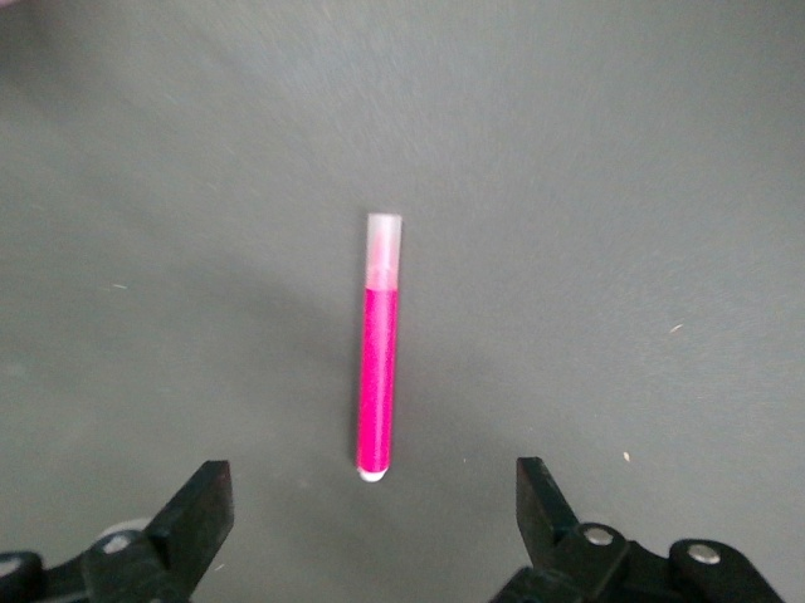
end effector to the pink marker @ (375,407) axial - 3.0 inches
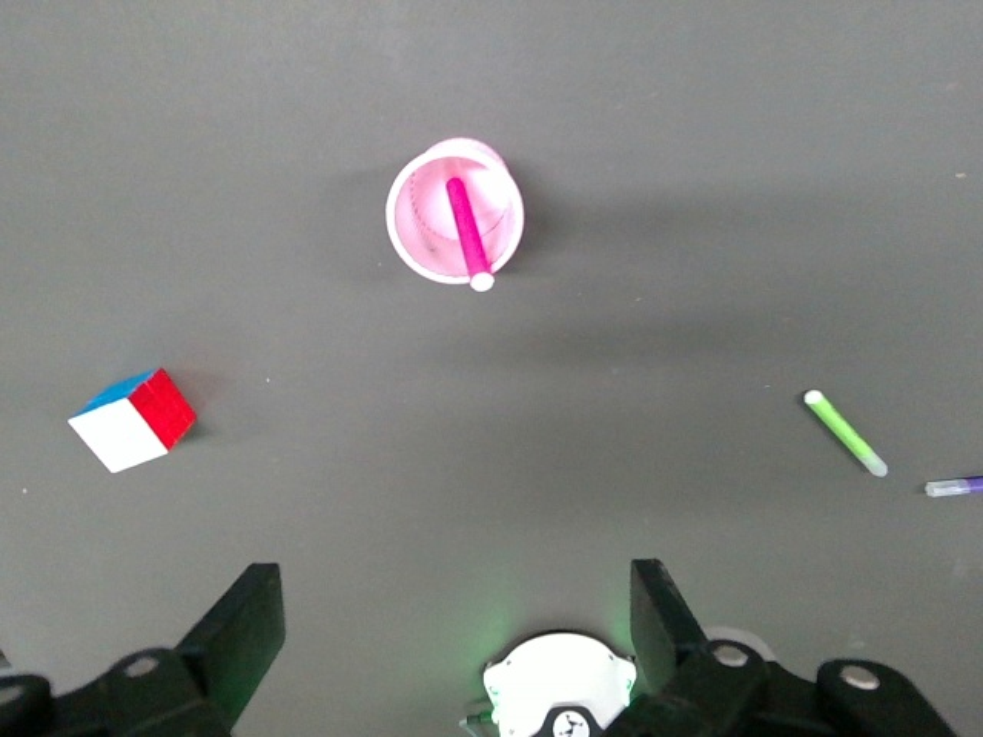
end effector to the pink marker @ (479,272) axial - 9.4 inches
